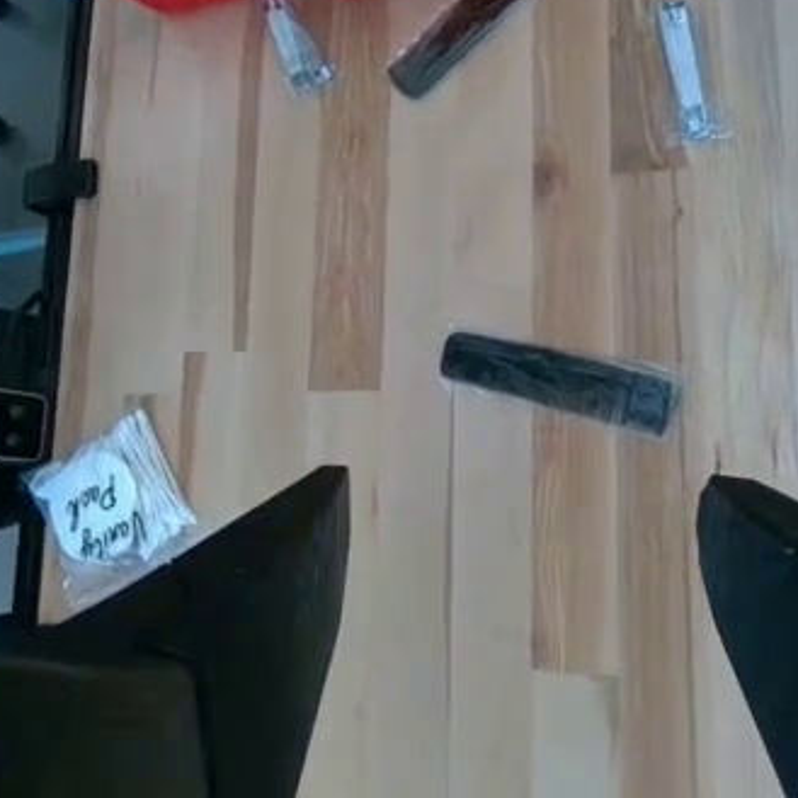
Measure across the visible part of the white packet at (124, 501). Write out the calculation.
Physical size ≈ 7.6 cm
Endpoints: (54, 537), (173, 477)
Size in pixels = sqrt((173 - 54)^2 + (537 - 477)^2) = 133 px
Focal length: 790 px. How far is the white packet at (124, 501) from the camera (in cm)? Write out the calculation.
Depth = focal length * physical size / size in pixels = 790 * 7.6 / 133 = 45.1 cm
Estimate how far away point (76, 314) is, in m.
0.52
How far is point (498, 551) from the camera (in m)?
0.42
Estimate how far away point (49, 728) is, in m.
0.04
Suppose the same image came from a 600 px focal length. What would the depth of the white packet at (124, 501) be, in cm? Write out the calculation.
Depth = focal length * physical size / size in pixels = 600 * 7.6 / 133 = 34.3 cm
